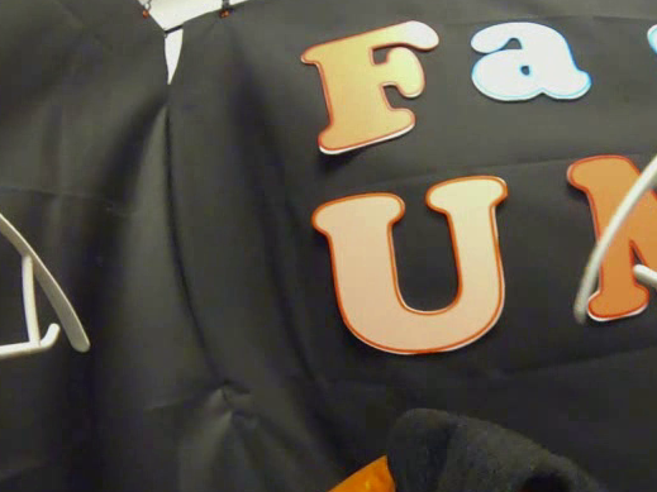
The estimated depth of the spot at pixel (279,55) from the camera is 0.826 m.
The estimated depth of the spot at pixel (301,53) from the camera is 0.808 m.
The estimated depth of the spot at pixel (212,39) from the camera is 0.901 m.
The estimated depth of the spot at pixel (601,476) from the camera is 0.478 m.
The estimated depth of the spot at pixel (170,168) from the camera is 0.811 m.
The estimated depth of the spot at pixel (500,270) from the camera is 0.620 m.
